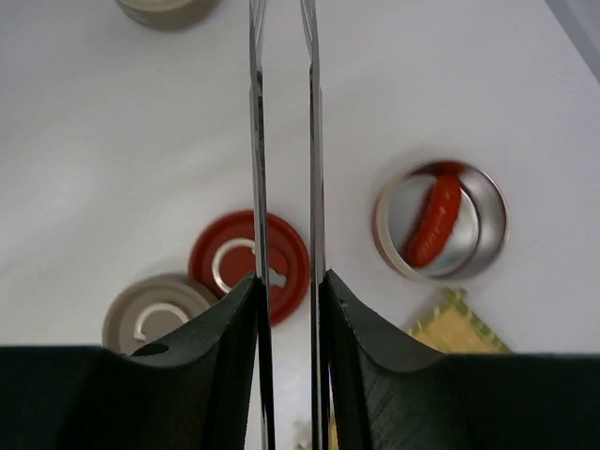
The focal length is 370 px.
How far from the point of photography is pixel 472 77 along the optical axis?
0.387 metres

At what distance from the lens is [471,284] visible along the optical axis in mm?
368

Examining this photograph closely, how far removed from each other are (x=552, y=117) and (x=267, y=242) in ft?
1.081

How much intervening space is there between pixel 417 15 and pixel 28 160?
431mm

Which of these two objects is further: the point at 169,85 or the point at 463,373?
the point at 169,85

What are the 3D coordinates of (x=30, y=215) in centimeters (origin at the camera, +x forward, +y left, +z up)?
(35.9, 26.6, 1.3)

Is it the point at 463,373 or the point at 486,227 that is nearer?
the point at 463,373

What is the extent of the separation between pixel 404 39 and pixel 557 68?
0.169 meters

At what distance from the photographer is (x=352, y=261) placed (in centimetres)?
36.5

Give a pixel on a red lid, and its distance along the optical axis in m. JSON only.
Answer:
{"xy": [281, 249], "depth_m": 0.351}

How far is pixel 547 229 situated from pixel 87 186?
0.470 m

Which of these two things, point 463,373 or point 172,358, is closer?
point 463,373

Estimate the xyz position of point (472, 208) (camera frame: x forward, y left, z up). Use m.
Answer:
(0.352, -0.167, 0.019)

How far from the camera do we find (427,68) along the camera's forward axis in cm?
38.6

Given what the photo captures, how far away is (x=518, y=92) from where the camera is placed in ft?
1.272

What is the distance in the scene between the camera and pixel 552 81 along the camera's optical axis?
39.0cm

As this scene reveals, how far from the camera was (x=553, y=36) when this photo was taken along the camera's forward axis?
39.5 cm

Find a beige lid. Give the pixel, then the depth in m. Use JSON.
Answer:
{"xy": [156, 314], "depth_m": 0.327}

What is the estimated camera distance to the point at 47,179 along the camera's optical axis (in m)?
0.362
